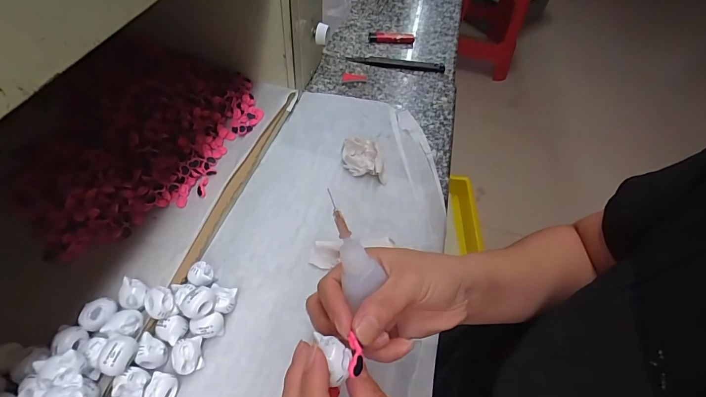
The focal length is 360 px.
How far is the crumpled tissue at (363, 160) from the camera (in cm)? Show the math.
Edge pixels: (346, 138), (384, 184)
Actual span ≈ 6.8 cm
Span in pixels = √((384 - 346)² + (184 - 138)²) = 60 px
Distance from the camera = focal length · actual span / span in pixels = 360 · 6.8 / 60 = 40.8 cm
